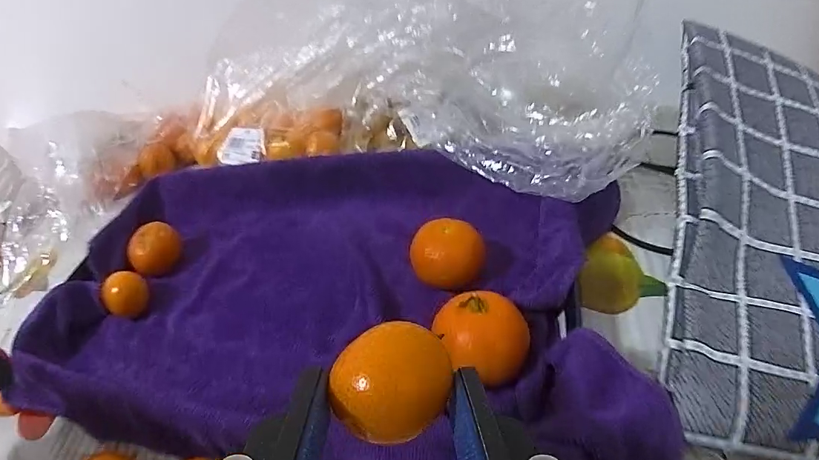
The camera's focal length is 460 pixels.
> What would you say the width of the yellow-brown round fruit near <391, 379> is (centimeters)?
3.3
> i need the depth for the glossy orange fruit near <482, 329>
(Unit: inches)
7.1
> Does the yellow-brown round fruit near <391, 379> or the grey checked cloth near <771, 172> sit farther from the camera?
grey checked cloth
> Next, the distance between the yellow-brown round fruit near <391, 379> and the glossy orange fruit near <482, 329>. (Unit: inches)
3.2
